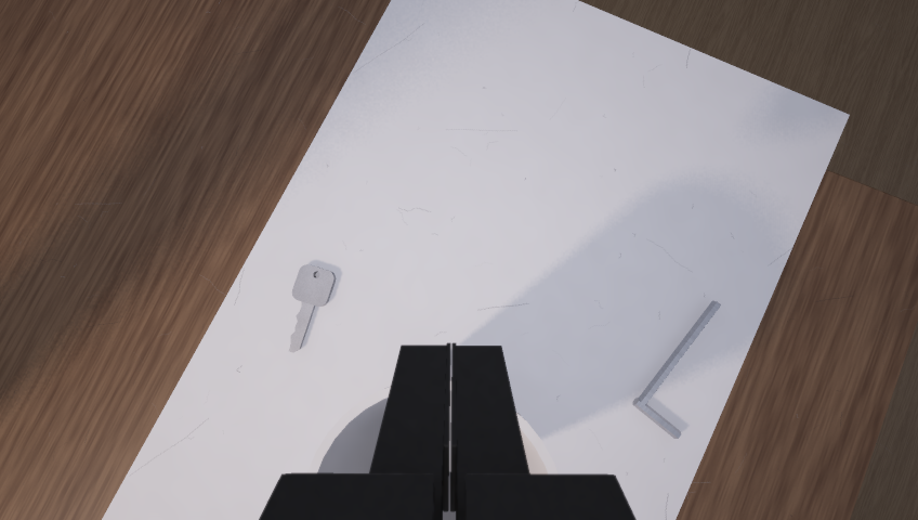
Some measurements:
How far left or right of the fingertips is the key at 310,298? [cm] Answer in a sentence.
Measured sideways from the fingers, the position of the key at 310,298 is 8.4 cm left.

The surface at 319,418: how far in front of the fingers, along the direction the hand points? [cm] Answer in a sentence.
The along-axis distance from the fingertips to the surface at 319,418 works out to 8.5 cm.

Work out whether, in its camera frame, the gripper shifts up or down to point straight at the surface at 154,410. Answer in a sentence.
To line up on the surface at 154,410, the camera view shows the gripper should go down.

whats the distance to the surface at 232,340 from the gripper fingers
[cm] Answer in a sentence.
The distance separating the surface at 232,340 from the fingertips is 17.9 cm.

Does the TCP fall short of the hex key at 668,368 after 3.9 cm along its heading? Answer yes or no.
yes

What's the left-right and up-down distance between where the gripper is pointing and the surface at 319,418? [cm] Answer in a sentence.
The horizontal and vertical correction to target the surface at 319,418 is 7.7 cm left and 9.6 cm down.

